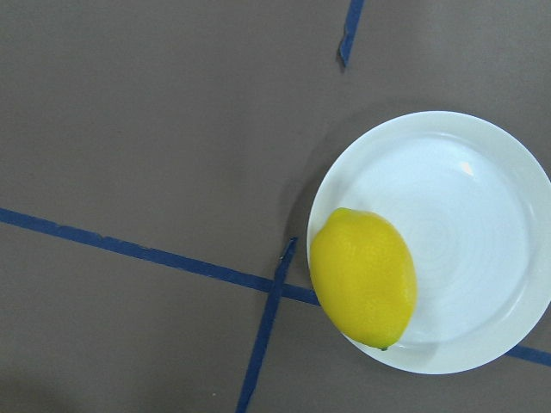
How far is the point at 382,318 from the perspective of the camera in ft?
0.82

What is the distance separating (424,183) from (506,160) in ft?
0.20

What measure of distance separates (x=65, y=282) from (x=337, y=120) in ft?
0.74

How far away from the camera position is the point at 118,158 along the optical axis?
0.28m

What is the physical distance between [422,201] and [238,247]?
0.14 m

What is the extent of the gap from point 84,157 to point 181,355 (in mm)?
156

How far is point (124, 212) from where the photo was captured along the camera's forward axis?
28.3 cm

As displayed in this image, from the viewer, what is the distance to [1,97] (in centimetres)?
28.0

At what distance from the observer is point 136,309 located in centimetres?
28.2

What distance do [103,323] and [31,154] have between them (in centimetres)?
13.0

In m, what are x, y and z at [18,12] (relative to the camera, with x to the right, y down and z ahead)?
(-0.183, -0.139, 0.282)

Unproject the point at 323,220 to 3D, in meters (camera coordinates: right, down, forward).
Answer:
(0.034, 0.009, 0.281)

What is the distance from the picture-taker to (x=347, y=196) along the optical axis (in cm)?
28.3

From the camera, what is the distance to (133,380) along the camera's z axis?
0.28 metres

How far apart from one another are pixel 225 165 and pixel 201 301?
0.10m

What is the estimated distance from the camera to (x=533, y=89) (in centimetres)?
29.4

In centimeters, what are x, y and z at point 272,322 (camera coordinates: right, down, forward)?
(-0.2, 8.2, 28.8)

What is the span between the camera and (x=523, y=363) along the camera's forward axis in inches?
11.67
